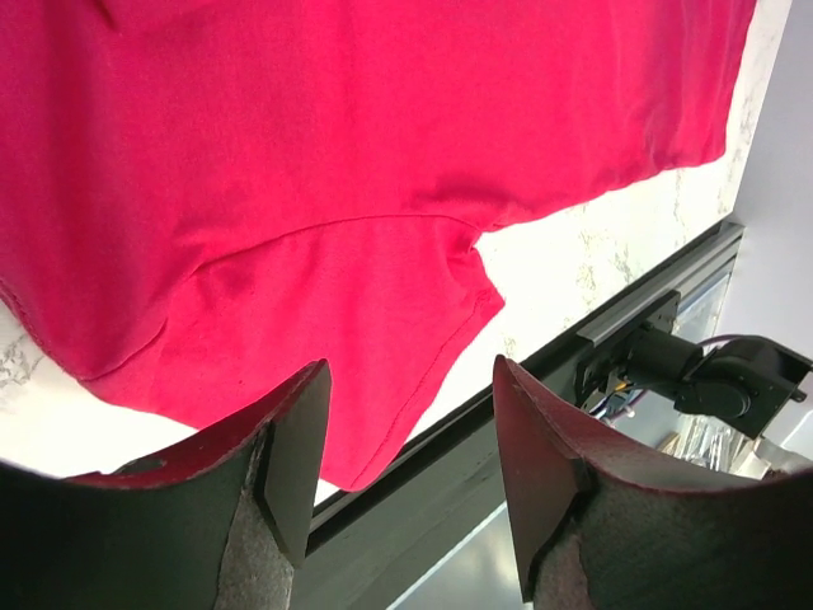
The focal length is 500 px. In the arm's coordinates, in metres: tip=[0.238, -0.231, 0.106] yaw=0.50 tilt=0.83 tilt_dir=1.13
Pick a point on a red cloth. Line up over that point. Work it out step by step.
Red cloth: pixel (252, 189)
Where the gripper would land: (268, 284)
Offset right in the picture ≈ -0.001 m
Offset up in the picture ≈ 0.040 m
Picture right, in the arm's axes = (cos(yaw), sin(yaw)) = (cos(0.50), sin(0.50)) = (0.878, 0.479)
Picture up, in the arm's axes = (-sin(yaw), cos(yaw)) = (-0.479, 0.878)
Move = offset right · picture right + offset up · picture up = -0.001 · (0.878, 0.479) + 0.040 · (-0.479, 0.878) = (-0.020, 0.035) m
Goal = tip + move = (0.238, -0.231) + (-0.020, 0.035) = (0.218, -0.196) m
Length of the move = √((-0.020)² + 0.035²) = 0.040 m
Lined up already (within 0.02 m)? 0.040 ≥ 0.02, so no
